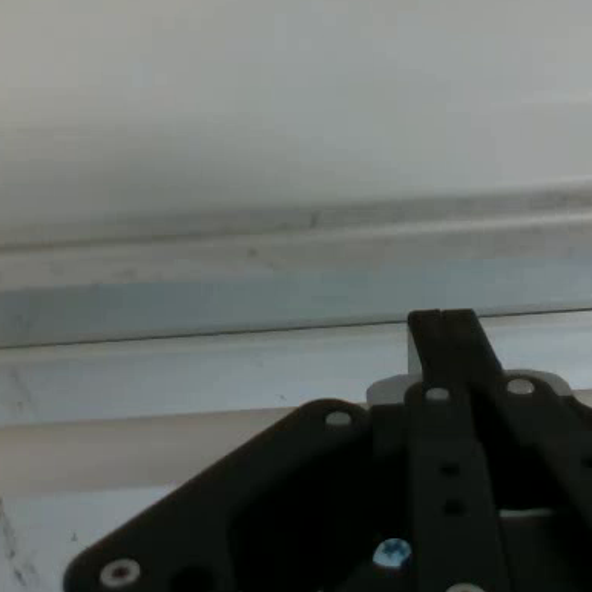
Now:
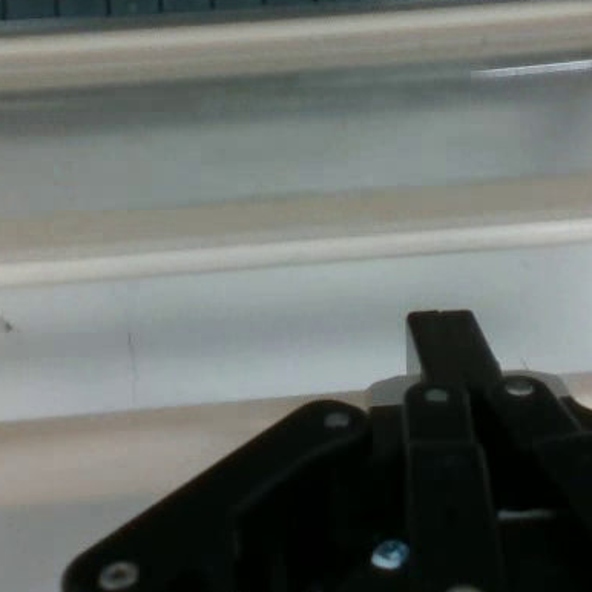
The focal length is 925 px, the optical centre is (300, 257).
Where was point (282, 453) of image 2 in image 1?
on the gripper
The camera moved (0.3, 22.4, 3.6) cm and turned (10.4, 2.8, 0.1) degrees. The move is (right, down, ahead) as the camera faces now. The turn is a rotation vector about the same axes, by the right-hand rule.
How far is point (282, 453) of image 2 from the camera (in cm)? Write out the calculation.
Match in image 1: it moves with the camera, so can't triangulate
Depth by eye: about 13.0 cm
